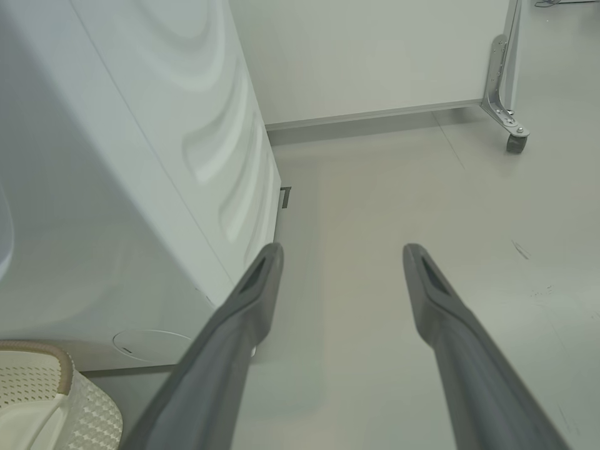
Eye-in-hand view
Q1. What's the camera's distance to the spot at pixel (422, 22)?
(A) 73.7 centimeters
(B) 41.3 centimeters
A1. A

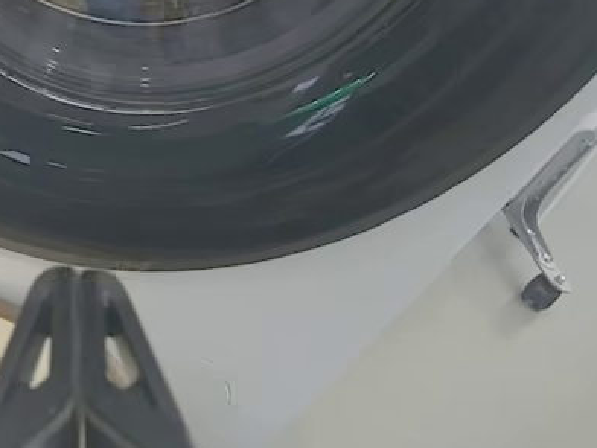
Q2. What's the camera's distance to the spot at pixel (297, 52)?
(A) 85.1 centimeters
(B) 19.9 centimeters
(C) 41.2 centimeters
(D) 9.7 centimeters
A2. C

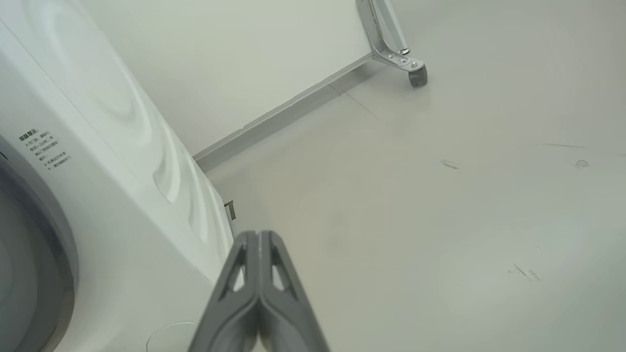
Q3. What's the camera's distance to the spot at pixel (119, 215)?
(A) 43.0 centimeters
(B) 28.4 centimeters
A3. A

